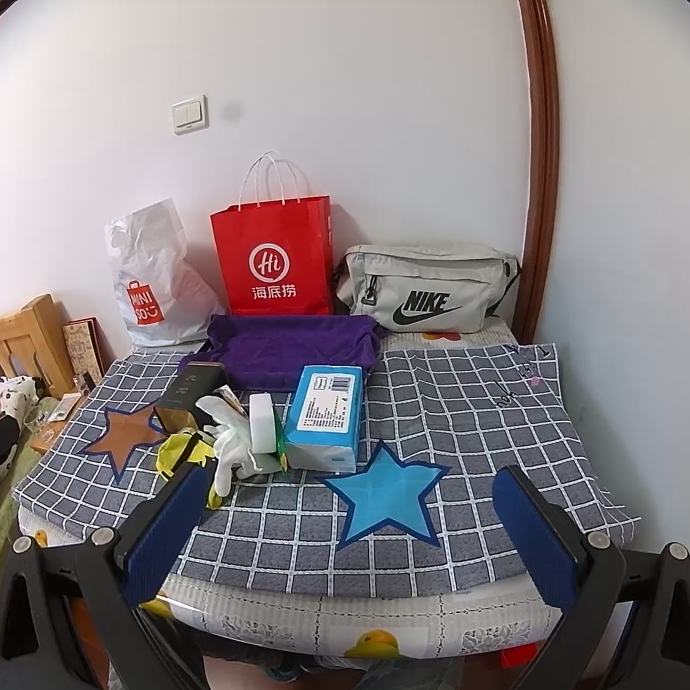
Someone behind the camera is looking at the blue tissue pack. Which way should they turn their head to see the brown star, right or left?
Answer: Left
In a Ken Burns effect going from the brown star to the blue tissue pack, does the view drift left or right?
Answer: Right
